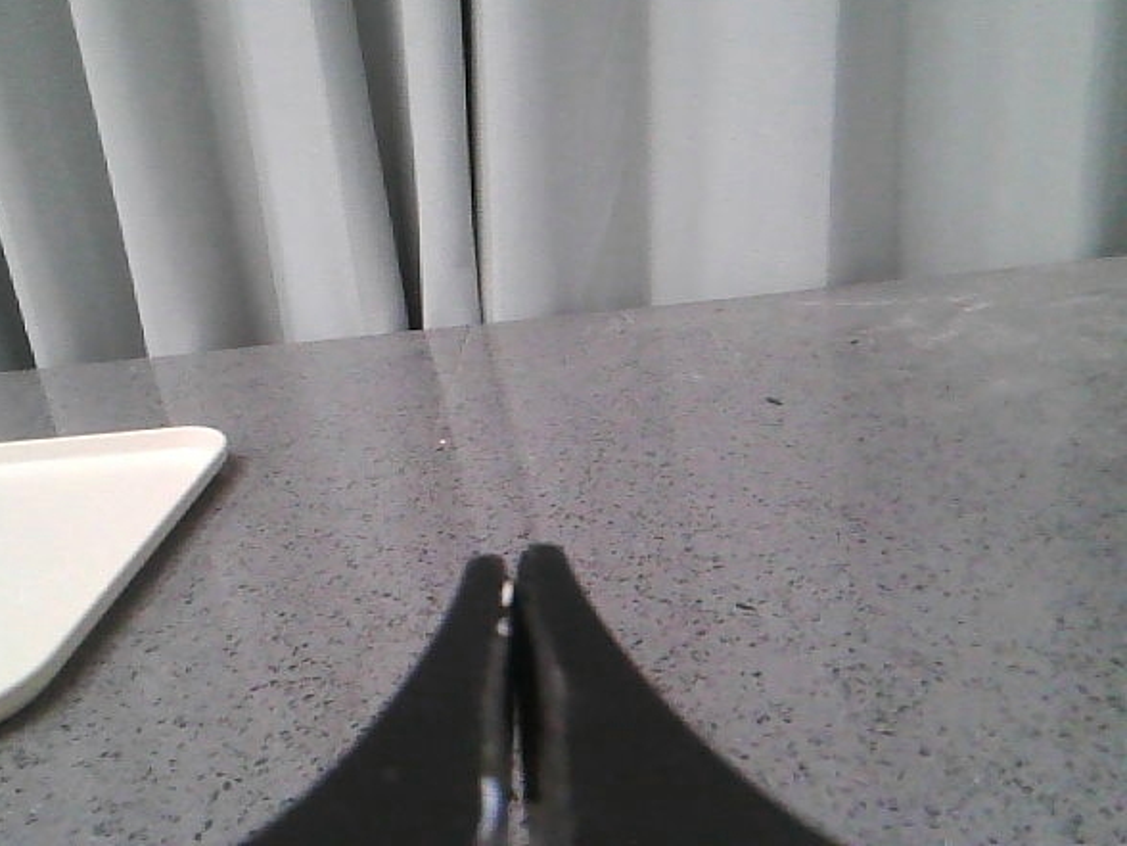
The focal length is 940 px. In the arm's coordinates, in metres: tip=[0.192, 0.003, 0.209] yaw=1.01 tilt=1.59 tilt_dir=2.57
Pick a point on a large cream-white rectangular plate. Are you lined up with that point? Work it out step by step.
Large cream-white rectangular plate: pixel (25, 534)
Going straight down, the gripper lands: below the picture
Gap right in the picture ≈ -0.234 m
Gap up in the picture ≈ 0.265 m
Picture right, in the arm's axes = (cos(yaw), sin(yaw)) = (cos(1.01), sin(1.01)) = (0.532, 0.847)
Picture up, in the arm's axes = (-sin(yaw), cos(yaw)) = (-0.847, 0.532)
Move = gap right × picture right + gap up × picture up = -0.234 × (0.532, 0.847) + 0.265 × (-0.847, 0.532) = (-0.349, -0.057) m
New position = tip + move = (0.192, 0.003) + (-0.349, -0.057) = (-0.157, -0.054) m
Distance to move = √((-0.349)² + (-0.057)²) = 0.354 m
Lined up (within 0.02 m)? 0.354 ≥ 0.02, so no
